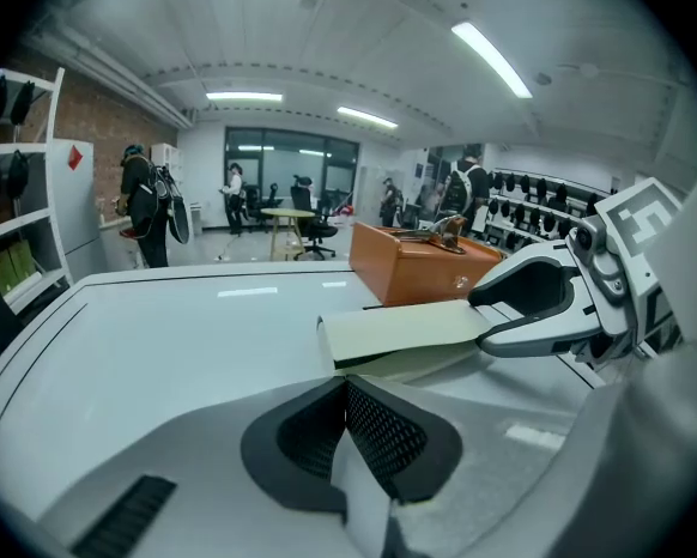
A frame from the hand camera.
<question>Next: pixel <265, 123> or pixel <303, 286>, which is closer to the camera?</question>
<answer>Pixel <303, 286></answer>
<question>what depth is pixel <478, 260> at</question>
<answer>247 mm</answer>
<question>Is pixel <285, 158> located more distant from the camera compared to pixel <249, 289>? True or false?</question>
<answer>True</answer>
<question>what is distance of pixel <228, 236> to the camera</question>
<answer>3287 mm</answer>
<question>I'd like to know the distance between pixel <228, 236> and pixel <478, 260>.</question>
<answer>4154 mm</answer>
